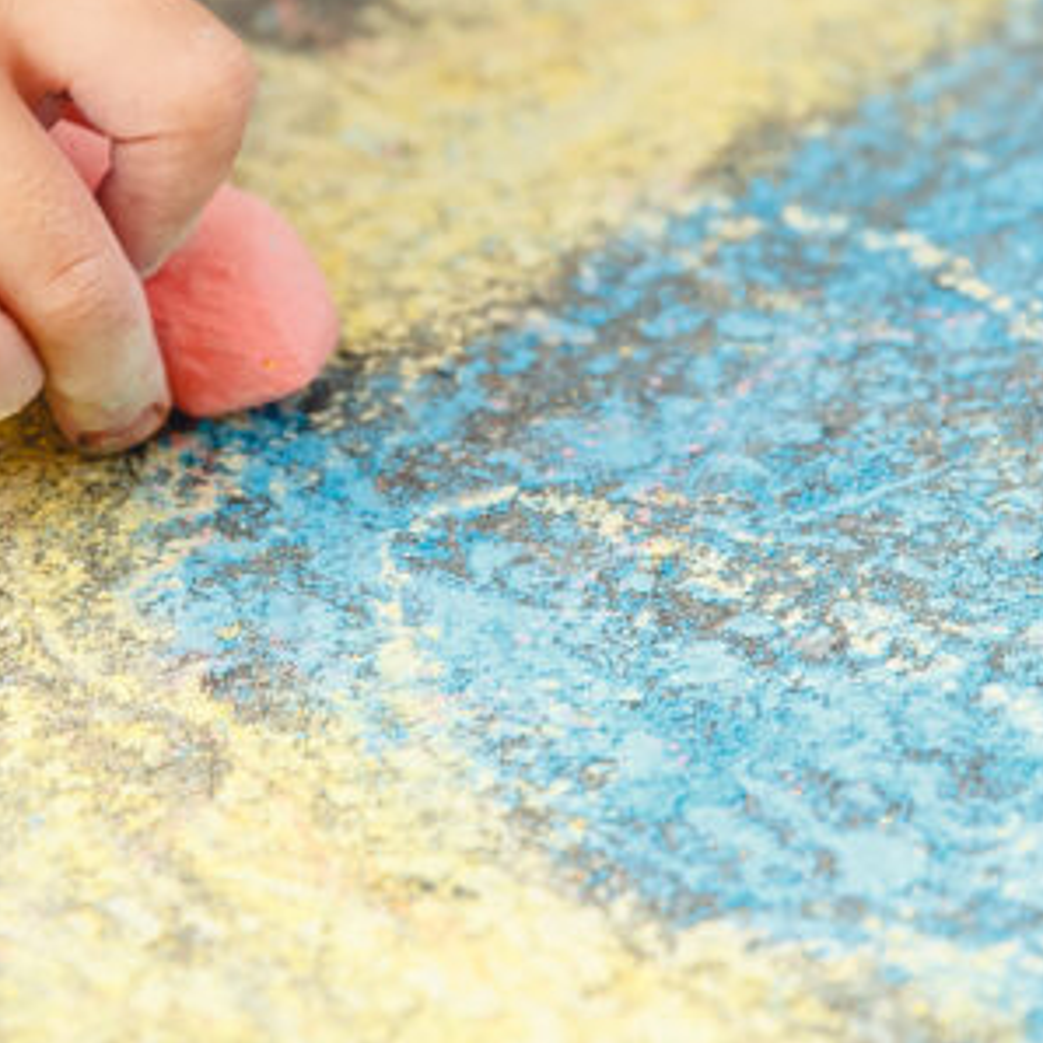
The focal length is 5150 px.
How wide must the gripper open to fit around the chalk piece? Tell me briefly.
Somewhere near 0.8 in.
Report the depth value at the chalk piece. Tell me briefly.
23.5 in from the camera.
